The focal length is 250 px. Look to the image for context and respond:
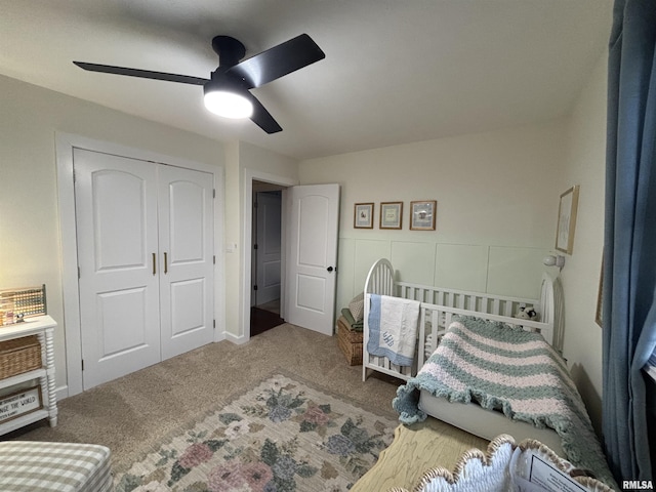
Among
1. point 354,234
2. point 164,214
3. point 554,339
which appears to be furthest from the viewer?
point 354,234

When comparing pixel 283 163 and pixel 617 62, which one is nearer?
pixel 617 62

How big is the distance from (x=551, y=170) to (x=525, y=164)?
0.19m

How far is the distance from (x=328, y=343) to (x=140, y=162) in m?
2.66

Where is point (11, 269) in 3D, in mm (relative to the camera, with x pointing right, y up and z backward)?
(-2157, -157, -1729)

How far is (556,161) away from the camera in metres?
2.09

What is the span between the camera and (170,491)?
4.22 ft

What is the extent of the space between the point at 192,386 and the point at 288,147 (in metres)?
2.58

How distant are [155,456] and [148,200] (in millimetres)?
1974

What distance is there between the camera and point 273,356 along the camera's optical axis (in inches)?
106

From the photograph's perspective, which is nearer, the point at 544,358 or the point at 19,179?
the point at 544,358

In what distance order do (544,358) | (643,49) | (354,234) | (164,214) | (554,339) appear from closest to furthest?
(643,49) → (544,358) → (554,339) → (164,214) → (354,234)

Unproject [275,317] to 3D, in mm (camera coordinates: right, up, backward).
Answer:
(-820, -1107, -3939)

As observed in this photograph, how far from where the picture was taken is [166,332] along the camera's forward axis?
256 cm

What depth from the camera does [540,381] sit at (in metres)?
0.96

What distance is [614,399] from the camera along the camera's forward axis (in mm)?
691

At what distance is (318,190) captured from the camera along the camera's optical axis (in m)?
3.28

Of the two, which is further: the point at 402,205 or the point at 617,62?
the point at 402,205

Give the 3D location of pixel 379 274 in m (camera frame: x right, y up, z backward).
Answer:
(0.54, -0.29, -2.64)

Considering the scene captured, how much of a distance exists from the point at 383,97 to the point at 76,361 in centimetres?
311

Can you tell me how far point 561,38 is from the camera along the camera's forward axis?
1.19 meters

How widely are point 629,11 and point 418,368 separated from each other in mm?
2192

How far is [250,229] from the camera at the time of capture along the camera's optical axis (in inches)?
115
